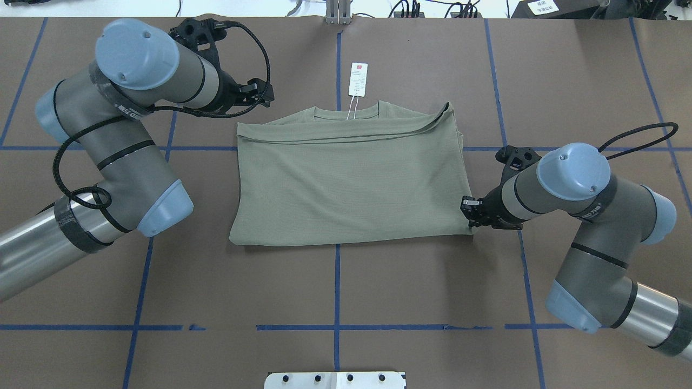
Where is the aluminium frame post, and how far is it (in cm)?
(338, 12), 99.4 cm
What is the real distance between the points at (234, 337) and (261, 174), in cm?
34.8
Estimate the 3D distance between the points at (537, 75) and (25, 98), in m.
1.294
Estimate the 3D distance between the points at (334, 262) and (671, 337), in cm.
54.6
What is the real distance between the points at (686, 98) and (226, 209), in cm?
117.3
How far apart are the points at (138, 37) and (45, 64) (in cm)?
81.4
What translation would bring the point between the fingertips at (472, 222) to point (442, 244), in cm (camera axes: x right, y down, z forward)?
-6.1, 4.9, 1.2
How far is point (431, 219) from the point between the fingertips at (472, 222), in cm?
8.5
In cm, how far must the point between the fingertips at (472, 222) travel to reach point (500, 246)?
8.5
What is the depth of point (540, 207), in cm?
56.0
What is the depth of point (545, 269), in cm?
80.0
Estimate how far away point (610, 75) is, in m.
0.981
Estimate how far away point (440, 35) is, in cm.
102.4
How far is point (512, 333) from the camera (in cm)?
75.8
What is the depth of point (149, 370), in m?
0.724
